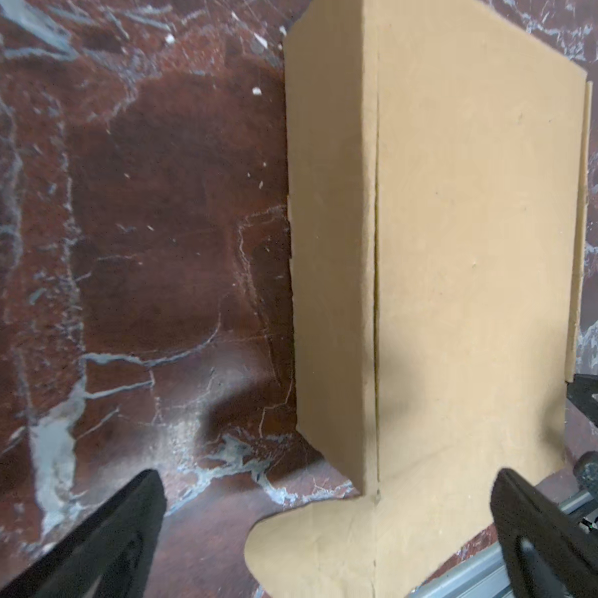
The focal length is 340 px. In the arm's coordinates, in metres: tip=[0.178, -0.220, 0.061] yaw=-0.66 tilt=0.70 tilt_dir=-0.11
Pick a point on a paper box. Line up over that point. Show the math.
Paper box: at (436, 110)
Spot straight below the gripper: (246, 416)
Error right in the image ≈ 0.048 m
Error up in the image ≈ 0.106 m
Image right, in the arm's axes = (cos(yaw), sin(yaw)) = (cos(-0.66), sin(-0.66)) = (0.790, -0.613)
Image up, in the arm's axes = (-sin(yaw), cos(yaw)) = (0.613, 0.790)
Move = error right × image right + error up × image up = 0.048 × (0.790, -0.613) + 0.106 × (0.613, 0.790) = (0.103, 0.054) m
New position = tip + move = (0.178, -0.220) + (0.103, 0.054) = (0.281, -0.166) m
Distance to move = √(0.103² + 0.054²) = 0.116 m
Already lined up (within 0.02 m)? 0.116 ≥ 0.02, so no
